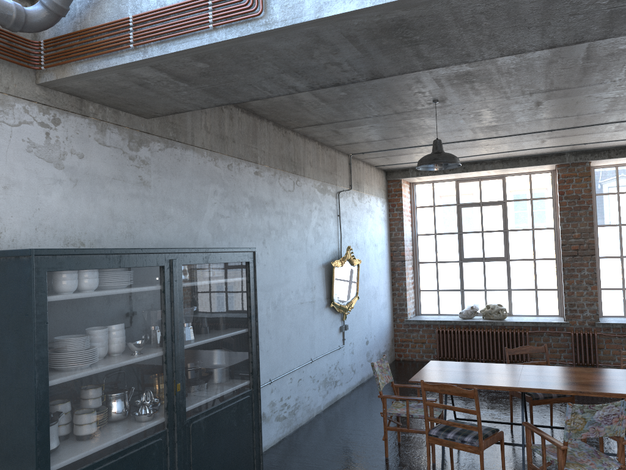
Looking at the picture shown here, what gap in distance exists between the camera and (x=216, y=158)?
5.58 meters

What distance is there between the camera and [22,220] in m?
3.51

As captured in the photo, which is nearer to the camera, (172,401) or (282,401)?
(172,401)

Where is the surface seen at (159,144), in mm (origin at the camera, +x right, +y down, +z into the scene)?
(-1353, -799, 4771)

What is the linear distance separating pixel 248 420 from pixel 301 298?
2.59 m

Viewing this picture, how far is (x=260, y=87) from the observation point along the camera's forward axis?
12.8 feet

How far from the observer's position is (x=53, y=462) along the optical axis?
2.98m

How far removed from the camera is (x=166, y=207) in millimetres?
4821

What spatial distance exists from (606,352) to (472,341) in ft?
7.47

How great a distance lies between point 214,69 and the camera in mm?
3496

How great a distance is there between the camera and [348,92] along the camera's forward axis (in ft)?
18.6

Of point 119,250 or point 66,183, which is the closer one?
point 119,250

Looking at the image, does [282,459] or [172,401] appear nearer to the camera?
[172,401]

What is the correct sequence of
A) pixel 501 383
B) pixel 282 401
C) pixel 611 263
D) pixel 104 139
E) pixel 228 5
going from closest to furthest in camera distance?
pixel 228 5
pixel 104 139
pixel 501 383
pixel 282 401
pixel 611 263

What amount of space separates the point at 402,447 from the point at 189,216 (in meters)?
3.52

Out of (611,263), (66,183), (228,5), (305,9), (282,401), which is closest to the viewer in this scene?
(305,9)

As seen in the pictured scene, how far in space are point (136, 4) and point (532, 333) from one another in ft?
29.9

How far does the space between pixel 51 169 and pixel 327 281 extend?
4.95 m

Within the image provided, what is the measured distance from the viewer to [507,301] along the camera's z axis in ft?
36.1

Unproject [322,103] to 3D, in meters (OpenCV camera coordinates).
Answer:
(0.11, -1.47, 6.05)

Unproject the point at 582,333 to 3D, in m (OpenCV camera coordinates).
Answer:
(4.74, 1.73, 9.55)

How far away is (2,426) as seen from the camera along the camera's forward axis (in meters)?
2.95

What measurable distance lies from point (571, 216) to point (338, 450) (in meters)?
6.40
